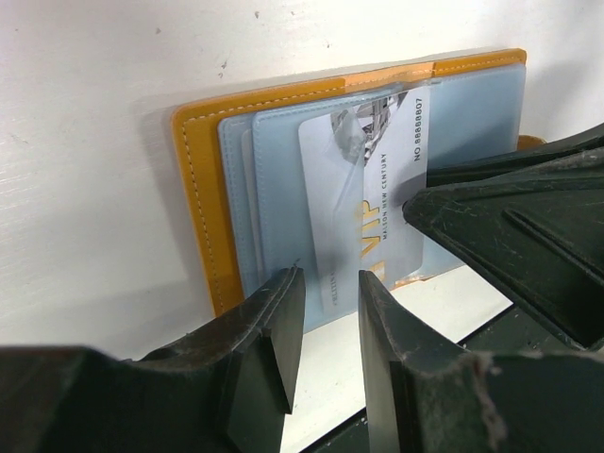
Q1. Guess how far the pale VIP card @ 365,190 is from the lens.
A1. 148 mm.

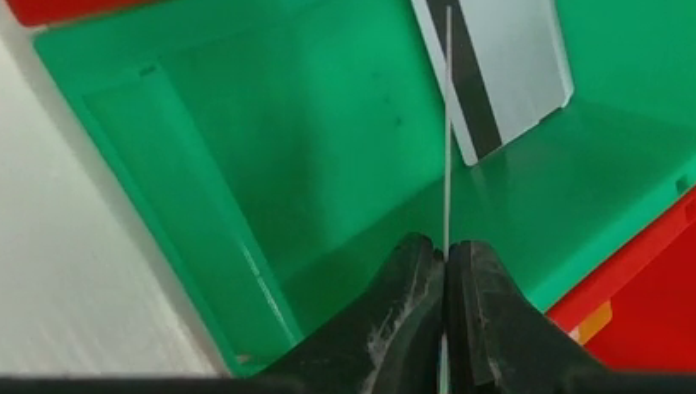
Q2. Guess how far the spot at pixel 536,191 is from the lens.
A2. 251 mm.

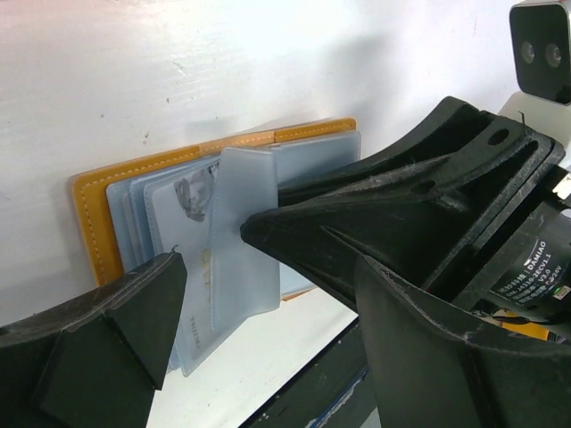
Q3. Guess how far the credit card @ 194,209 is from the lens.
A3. 167 mm.

